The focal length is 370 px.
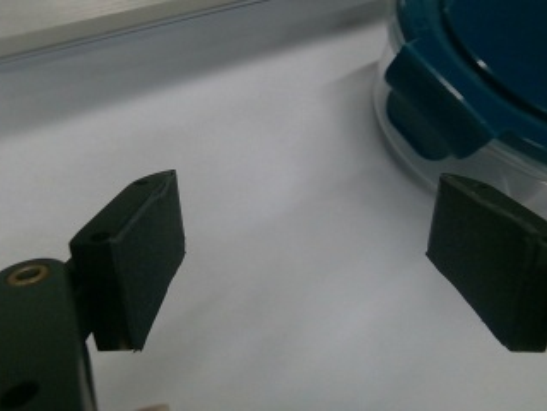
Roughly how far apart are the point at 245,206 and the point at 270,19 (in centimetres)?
14.0

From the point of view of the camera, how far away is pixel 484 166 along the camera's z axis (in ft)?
0.49

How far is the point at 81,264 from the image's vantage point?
0.07 metres

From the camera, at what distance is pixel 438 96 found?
0.14 m

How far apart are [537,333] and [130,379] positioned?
12.7 centimetres

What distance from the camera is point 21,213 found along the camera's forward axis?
15.5 cm

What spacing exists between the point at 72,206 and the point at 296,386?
119 mm

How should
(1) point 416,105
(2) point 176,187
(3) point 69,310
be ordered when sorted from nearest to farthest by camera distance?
(3) point 69,310
(2) point 176,187
(1) point 416,105

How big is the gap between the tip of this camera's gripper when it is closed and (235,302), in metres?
0.07

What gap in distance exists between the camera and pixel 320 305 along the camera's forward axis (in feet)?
0.53

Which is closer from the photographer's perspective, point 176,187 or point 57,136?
point 176,187

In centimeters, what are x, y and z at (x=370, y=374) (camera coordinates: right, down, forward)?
(4.0, 6.9, 15.1)

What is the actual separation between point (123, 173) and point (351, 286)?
0.12 meters

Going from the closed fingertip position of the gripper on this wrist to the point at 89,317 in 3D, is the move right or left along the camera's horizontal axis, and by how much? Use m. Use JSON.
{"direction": "left", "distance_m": 0.045}

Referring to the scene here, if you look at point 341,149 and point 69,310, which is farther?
point 341,149

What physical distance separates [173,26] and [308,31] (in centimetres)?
8.7

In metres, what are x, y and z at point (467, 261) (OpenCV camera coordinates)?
(0.048, 0.014, 0.091)

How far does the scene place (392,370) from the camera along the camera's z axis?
15.3 centimetres

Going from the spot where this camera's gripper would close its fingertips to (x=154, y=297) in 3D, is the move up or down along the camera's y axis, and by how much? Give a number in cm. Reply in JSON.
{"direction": "down", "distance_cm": 2.6}

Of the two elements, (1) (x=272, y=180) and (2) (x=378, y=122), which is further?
(2) (x=378, y=122)

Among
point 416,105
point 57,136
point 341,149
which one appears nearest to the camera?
point 416,105

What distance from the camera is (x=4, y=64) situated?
0.19m

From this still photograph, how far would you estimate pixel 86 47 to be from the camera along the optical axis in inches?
8.00

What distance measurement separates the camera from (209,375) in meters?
0.14

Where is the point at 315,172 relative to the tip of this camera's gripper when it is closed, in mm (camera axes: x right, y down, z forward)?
(15, -13, 86)

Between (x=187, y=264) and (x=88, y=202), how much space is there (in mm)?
51

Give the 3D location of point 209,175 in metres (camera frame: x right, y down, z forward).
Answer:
(-0.031, -0.014, 0.181)
